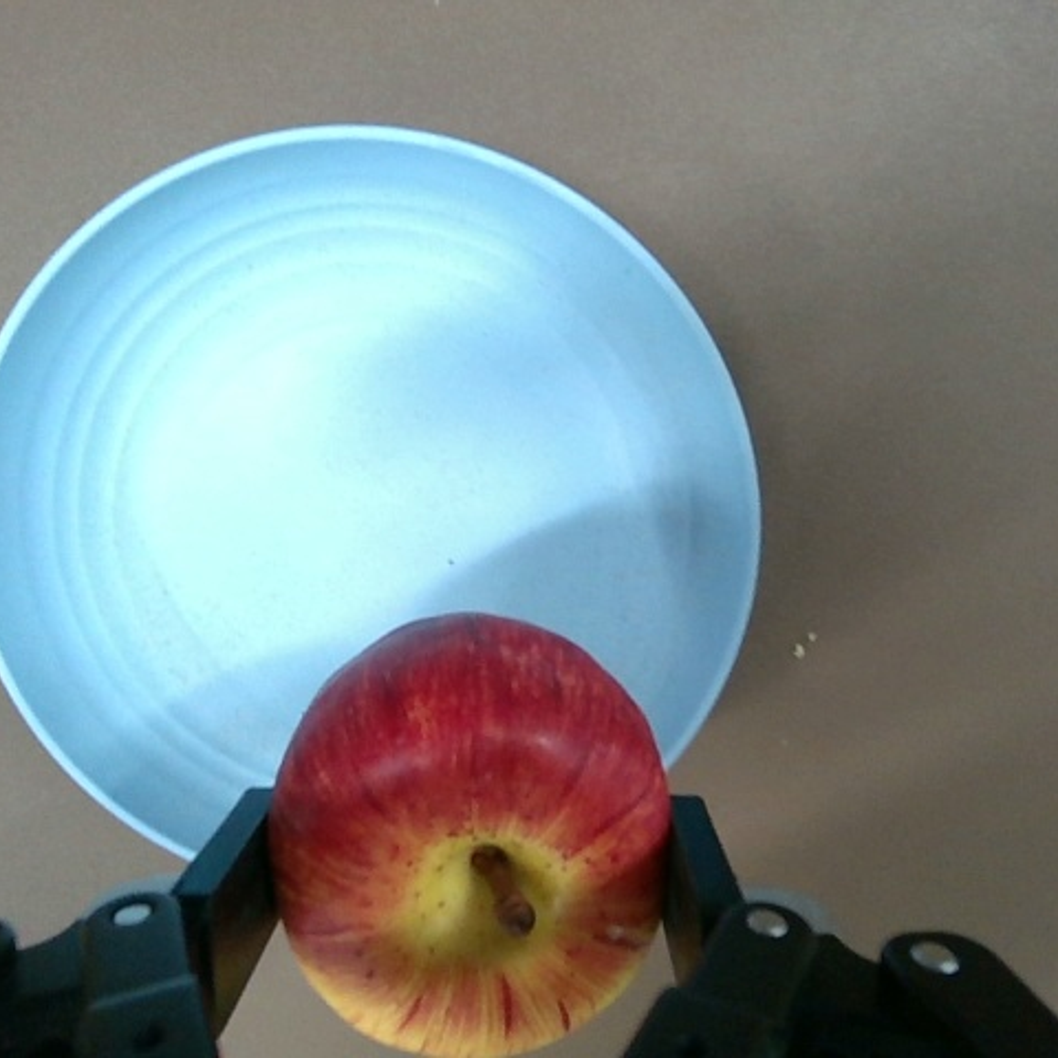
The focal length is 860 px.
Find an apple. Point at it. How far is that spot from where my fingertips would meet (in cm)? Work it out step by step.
Where the fingertips would meet: at (473, 861), depth ≈ 16.4 cm
Apple: at (472, 810), depth ≈ 12.8 cm
Ahead = object depth − fingertip depth = 12.8 − 16.4 = -3.6 cm
Right of the fingertips ≈ 0.2 cm
Down from the fingertips ≈ -2.1 cm
Total distance = √(ahead² + right² + down²) = √((-3.6)² + 0.2² + (-2.1)²) = 4.2 cm
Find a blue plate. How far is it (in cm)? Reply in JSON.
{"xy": [351, 380], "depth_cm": 22.7}
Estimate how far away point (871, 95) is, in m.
0.22
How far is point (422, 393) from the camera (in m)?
0.23
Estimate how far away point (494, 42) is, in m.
0.22
